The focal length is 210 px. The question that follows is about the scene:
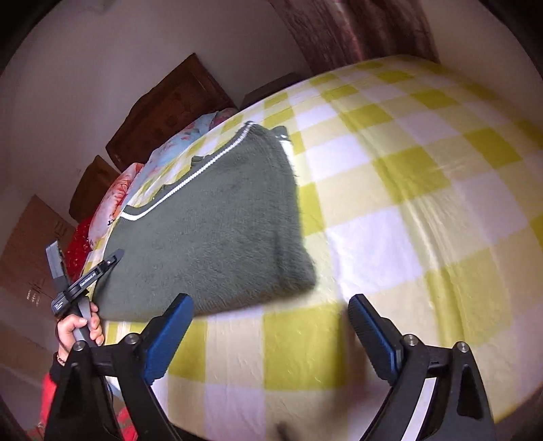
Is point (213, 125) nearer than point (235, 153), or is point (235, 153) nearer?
point (235, 153)

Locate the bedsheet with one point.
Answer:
(407,204)

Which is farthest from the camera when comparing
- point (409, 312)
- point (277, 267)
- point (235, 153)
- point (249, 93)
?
point (249, 93)

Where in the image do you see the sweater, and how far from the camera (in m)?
(217, 224), 0.207 m

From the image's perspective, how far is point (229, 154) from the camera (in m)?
0.269

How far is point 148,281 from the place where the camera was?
23.4cm

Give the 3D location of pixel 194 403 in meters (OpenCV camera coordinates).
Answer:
(-0.064, 0.147, 0.131)

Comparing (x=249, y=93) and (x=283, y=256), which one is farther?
(x=249, y=93)

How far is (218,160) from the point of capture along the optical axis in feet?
0.933

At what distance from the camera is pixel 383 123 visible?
7.59 inches

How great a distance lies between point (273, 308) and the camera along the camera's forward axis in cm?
14.9

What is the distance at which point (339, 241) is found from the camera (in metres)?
0.150

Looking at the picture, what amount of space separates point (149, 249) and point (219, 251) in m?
0.156

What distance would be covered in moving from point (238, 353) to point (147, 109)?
2125 mm

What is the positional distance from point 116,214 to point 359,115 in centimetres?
145.8

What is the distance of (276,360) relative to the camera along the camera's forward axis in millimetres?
126

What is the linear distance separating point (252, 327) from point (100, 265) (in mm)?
297

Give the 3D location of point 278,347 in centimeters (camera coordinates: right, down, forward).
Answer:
(0.7, 7.8, 13.0)

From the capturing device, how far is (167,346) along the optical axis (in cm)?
7.8
